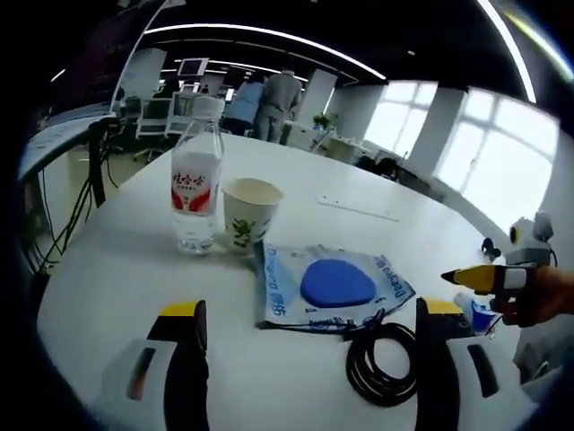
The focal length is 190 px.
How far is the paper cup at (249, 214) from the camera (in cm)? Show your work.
Real span ≈ 5.9 cm
Opposite edges: (224, 203), (270, 224)
Apparent span = √((270 - 224)² + (224 - 203)²) = 51 px
Depth = focal length · real span / apparent span = 190 · 5.9 / 51 = 22.0 cm
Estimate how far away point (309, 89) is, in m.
4.557
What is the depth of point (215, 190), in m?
0.180
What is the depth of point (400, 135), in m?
3.159
